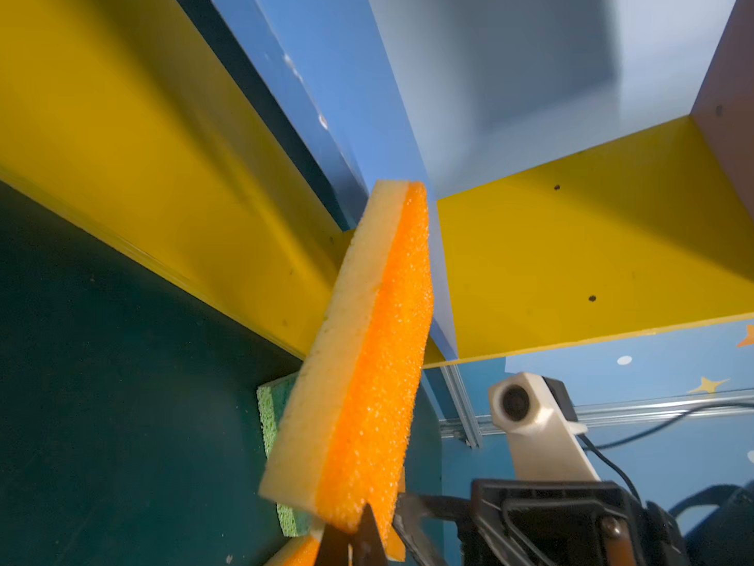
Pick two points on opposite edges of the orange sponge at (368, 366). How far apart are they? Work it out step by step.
True span: about 10.3 cm
Edges: (322, 518), (424, 188)
Apparent span = sqrt((424 - 322)^2 + (518 - 188)^2) = 345 px
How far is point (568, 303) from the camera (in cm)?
32.8
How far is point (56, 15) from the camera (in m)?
0.180
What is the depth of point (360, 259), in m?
0.109
